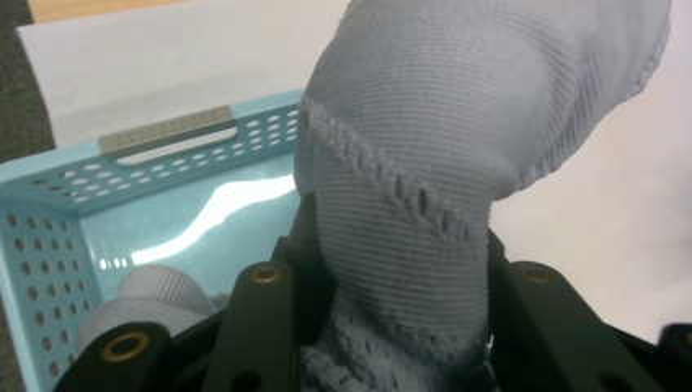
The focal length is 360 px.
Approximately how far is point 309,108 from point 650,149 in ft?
1.652

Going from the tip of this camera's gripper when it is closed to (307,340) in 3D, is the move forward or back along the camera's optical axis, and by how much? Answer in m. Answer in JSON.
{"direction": "back", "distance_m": 0.033}

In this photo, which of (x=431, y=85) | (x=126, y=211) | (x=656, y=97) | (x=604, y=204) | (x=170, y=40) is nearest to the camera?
(x=431, y=85)

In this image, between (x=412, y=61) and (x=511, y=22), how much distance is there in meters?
0.021

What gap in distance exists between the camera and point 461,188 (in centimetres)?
6.7

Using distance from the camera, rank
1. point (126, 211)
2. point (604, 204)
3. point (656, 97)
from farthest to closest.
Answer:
point (656, 97)
point (604, 204)
point (126, 211)

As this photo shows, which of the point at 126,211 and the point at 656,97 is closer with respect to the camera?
the point at 126,211

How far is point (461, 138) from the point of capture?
0.066 metres

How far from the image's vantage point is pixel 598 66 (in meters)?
0.075

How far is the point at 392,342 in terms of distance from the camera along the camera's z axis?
0.072 m

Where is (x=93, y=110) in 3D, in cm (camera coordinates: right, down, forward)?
(-20.8, -7.1, 28.9)

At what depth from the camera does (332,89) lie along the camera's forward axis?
0.255ft

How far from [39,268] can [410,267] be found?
0.249 m

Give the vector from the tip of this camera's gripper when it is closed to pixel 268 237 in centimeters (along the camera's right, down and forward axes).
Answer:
(-7.6, 2.8, 18.9)

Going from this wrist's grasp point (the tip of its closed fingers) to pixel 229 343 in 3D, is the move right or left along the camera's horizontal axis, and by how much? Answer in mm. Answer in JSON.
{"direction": "left", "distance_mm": 28}

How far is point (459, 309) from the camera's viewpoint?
0.070m

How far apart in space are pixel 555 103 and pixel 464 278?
42 millimetres

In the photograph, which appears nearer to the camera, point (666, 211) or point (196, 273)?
point (196, 273)

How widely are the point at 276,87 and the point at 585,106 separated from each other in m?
0.286

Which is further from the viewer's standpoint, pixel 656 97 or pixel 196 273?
pixel 656 97

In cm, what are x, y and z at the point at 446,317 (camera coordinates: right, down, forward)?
(2.0, 2.4, 6.9)

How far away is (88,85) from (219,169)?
12.6 centimetres

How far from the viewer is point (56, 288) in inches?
8.77

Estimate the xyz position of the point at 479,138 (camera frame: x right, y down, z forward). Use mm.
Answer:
(25, -11, 67)

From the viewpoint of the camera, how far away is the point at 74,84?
289 millimetres

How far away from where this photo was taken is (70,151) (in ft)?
0.682

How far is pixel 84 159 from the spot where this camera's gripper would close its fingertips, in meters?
0.193
